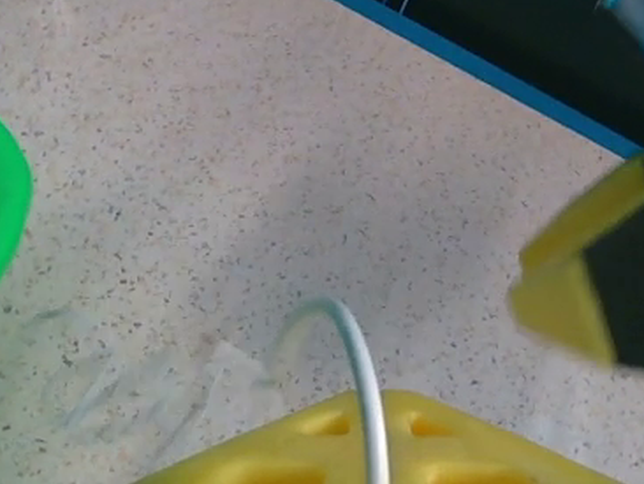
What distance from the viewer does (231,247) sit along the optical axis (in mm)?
371

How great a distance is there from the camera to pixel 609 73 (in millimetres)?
563

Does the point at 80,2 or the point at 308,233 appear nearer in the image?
the point at 308,233

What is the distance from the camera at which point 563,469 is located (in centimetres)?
7.1

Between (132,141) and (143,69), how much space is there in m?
0.069

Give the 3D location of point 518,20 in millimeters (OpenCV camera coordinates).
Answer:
(171, -193, 571)

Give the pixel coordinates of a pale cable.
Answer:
(345, 328)

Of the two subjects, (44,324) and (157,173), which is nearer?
(44,324)

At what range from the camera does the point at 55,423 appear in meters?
0.287

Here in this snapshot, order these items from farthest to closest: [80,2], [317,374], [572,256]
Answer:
[80,2]
[317,374]
[572,256]

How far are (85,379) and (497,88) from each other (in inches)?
16.67

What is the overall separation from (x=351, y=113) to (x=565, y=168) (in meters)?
0.176

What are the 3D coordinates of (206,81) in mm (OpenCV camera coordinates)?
(-76, -107, 454)

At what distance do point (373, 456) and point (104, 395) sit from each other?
255mm

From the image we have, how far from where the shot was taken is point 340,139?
0.457 meters

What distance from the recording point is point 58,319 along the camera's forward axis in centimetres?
31.6

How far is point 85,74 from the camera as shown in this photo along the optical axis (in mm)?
423

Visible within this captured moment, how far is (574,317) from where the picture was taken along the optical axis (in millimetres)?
197
